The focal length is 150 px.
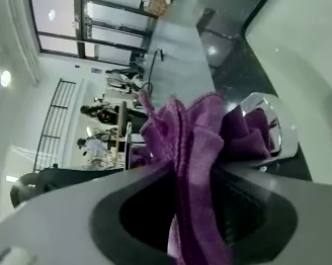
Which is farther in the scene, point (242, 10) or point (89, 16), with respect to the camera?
point (89, 16)

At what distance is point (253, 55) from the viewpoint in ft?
0.677

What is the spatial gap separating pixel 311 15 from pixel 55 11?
582.2 centimetres

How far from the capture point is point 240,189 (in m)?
0.074

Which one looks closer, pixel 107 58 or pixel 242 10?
pixel 242 10

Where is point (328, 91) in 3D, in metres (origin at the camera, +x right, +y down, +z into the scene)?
(0.176, -0.032, 0.109)

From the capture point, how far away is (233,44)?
245mm

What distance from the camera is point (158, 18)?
11.949 feet

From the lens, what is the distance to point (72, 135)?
16.875 feet

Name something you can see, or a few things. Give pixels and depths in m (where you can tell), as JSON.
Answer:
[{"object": "chrome faucet", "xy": [273, 123]}, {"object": "purple cloth", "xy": [192, 161], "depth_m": 0.097}]

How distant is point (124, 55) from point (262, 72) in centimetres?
578.2

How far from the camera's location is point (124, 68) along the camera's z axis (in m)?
5.461

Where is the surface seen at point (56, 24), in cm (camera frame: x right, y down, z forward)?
(-367.4, -312.8, 364.0)

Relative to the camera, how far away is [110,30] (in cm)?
412.8

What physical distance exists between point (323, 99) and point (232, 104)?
16.0 cm

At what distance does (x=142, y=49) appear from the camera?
4.898 meters

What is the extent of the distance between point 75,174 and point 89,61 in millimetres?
5785

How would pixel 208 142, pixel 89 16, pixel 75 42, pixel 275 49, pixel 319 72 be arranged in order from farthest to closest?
1. pixel 75 42
2. pixel 89 16
3. pixel 275 49
4. pixel 319 72
5. pixel 208 142
